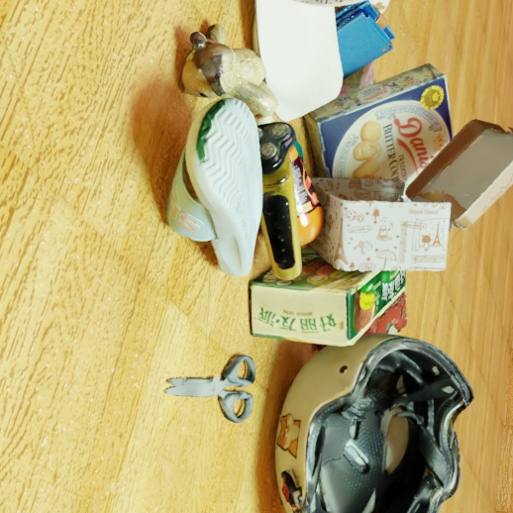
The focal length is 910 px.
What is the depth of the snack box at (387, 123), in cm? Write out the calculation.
Opposite edges: (304, 123), (451, 123)
Actual span parallel to the image plane ~ 18.7 cm
Span in pixels = 451 - 304 = 147 px
Distance from the camera = focal length * actual span / span in pixels = 910 * 18.7 / 147 = 115.8 cm
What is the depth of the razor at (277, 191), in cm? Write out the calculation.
Opposite edges: (275, 121), (284, 280)
Actual span parallel to the image plane ~ 16.0 cm
Span in pixels = sqrt((284 - 275)**2 + (280 - 121)**2) = 159 px
Distance from the camera = focal length * actual span / span in pixels = 910 * 16.0 / 159 = 91.6 cm
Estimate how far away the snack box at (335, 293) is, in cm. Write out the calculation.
Opposite edges: (248, 289), (405, 310)
Actual span parallel to the image plane ~ 18.3 cm
Span in pixels = sqrt((405 - 248)**2 + (310 - 289)**2) = 158 px
Distance from the camera = focal length * actual span / span in pixels = 910 * 18.3 / 158 = 105.4 cm
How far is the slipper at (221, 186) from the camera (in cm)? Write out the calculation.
Opposite edges: (249, 109), (220, 268)
Actual span parallel to the image plane ~ 14.3 cm
Span in pixels = sqrt((249 - 220)**2 + (268 - 109)**2) = 162 px
Distance from the camera = focal length * actual span / span in pixels = 910 * 14.3 / 162 = 80.3 cm
